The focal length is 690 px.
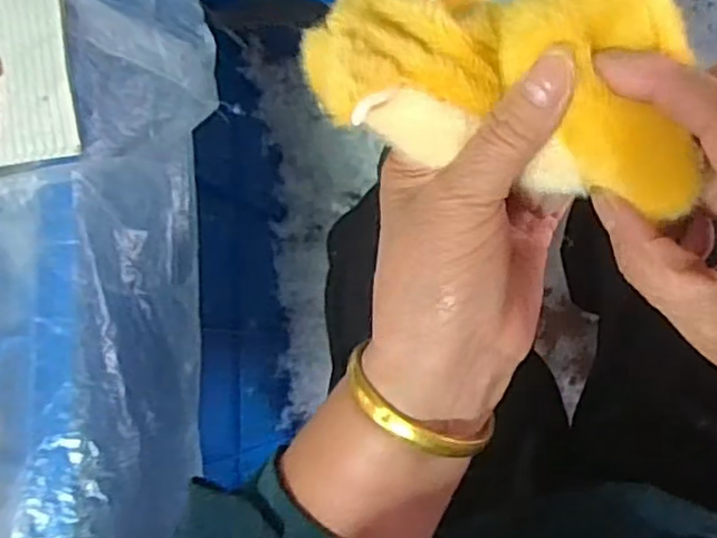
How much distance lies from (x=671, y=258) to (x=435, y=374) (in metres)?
0.090

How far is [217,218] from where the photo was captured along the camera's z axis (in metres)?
0.820

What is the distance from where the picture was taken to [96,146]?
59.2 centimetres

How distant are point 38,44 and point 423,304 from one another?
472mm

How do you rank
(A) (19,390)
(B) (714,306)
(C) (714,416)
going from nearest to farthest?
(B) (714,306), (C) (714,416), (A) (19,390)

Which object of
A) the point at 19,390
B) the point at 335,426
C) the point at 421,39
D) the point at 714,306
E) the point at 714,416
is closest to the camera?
the point at 714,306

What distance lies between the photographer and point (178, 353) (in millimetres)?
620

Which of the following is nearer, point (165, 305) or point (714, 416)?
point (714, 416)

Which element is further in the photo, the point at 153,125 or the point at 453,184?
the point at 153,125

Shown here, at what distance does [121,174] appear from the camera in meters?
0.602

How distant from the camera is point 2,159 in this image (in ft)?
1.994

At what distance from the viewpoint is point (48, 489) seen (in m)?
0.554

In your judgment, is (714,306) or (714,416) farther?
(714,416)

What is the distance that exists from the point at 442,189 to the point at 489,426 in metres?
0.104

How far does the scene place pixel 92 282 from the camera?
577 mm

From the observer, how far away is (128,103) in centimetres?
61.9

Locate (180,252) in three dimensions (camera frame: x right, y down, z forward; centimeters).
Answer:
(-14.3, -1.2, 63.1)

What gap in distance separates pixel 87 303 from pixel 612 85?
46.5cm

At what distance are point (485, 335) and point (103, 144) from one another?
444 mm

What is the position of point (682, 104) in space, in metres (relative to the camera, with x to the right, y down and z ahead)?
(0.098, -0.050, 0.196)

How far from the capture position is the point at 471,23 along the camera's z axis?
230 millimetres

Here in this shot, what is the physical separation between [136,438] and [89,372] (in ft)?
0.197

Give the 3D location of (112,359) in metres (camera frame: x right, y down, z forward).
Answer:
(-0.179, 0.070, 0.573)
